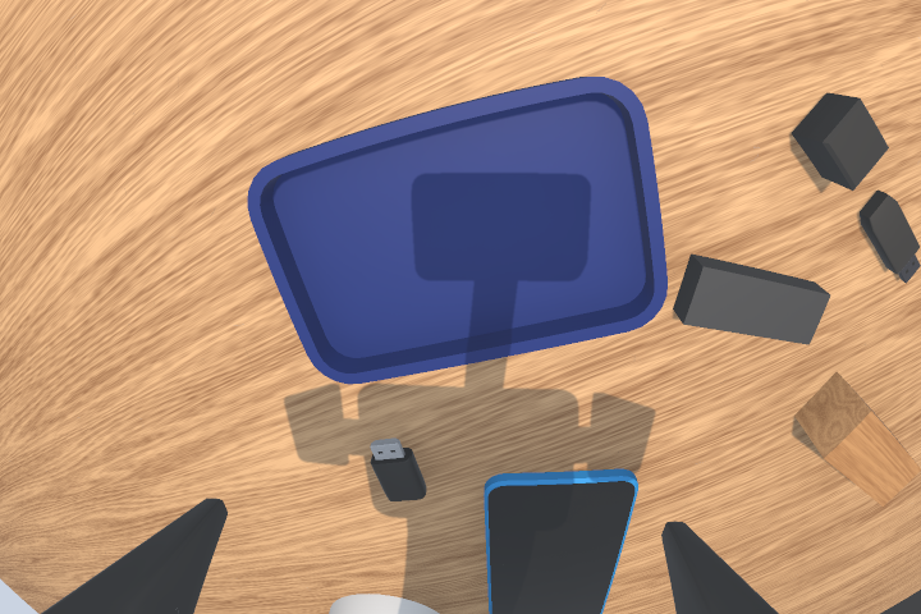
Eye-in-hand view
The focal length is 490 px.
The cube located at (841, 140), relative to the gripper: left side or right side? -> Easy: right.
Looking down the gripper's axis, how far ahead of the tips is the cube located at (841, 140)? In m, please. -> About 0.076 metres along the axis.
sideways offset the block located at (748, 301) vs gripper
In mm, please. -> About 111 millimetres to the right.
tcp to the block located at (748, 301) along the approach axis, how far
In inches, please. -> 3.5 inches from the fingertips.
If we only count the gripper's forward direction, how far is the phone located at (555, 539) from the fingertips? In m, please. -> Something like 0.098 metres.
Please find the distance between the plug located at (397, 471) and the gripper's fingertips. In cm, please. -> I'd put it at 12.4 centimetres.
